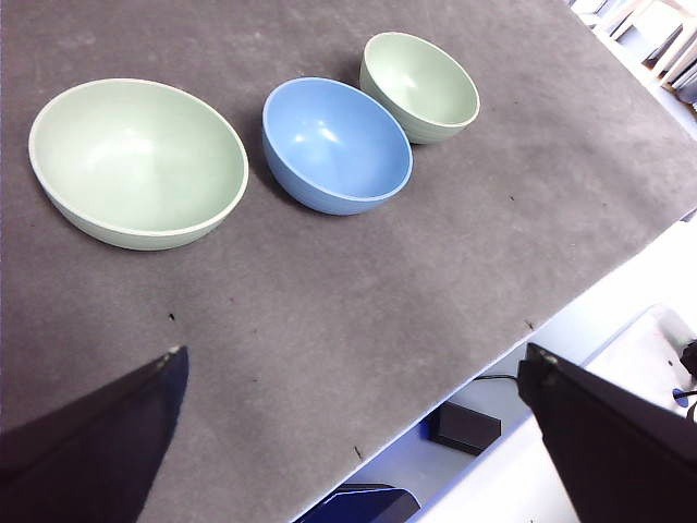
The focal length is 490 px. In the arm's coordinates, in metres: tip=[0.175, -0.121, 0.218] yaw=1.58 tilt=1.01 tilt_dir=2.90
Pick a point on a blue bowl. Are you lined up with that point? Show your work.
Blue bowl: at (335, 145)
Where the gripper would land if it went straight down: (227, 499)
Gap right in the picture ≈ 0.056 m
Gap up in the picture ≈ 0.312 m
Picture right, in the arm's axes = (cos(yaw), sin(yaw)) = (cos(1.58), sin(1.58)) = (-0.009, 1.000)
Picture up, in the arm's axes = (-sin(yaw), cos(yaw)) = (-1.000, -0.009)
Move = gap right · picture right + gap up · picture up = 0.056 · (-0.009, 1.000) + 0.312 · (-1.000, -0.009) = (-0.313, 0.053) m
Target = tip + move = (0.175, -0.121) + (-0.313, 0.053) = (-0.138, -0.068) m
Length of the move = √((-0.313)² + 0.053²) = 0.317 m
Lined up (within 0.02 m)? 0.317 ≥ 0.02, so no
